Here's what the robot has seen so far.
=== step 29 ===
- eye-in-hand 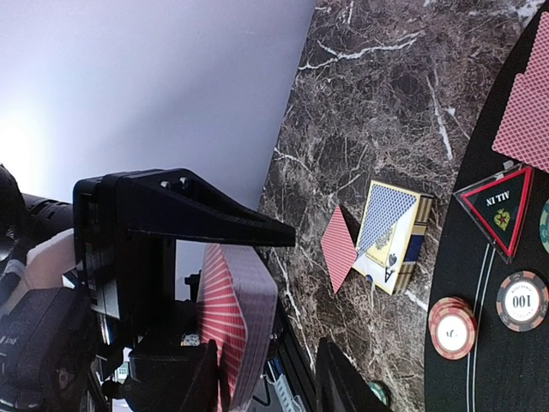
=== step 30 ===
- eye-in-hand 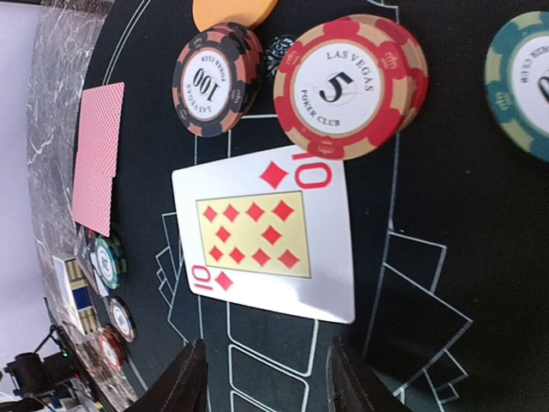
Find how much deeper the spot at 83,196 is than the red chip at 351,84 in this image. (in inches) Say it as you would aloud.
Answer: six inches
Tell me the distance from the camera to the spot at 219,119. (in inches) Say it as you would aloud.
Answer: four inches
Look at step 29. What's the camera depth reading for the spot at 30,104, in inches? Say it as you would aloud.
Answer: seventeen inches
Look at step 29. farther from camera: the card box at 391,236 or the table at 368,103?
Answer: the table
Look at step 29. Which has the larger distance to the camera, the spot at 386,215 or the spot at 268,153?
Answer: the spot at 268,153
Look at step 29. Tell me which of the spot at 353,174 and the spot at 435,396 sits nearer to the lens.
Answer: the spot at 435,396
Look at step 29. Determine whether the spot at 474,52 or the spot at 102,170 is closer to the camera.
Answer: the spot at 474,52
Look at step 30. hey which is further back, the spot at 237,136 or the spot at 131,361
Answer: the spot at 131,361
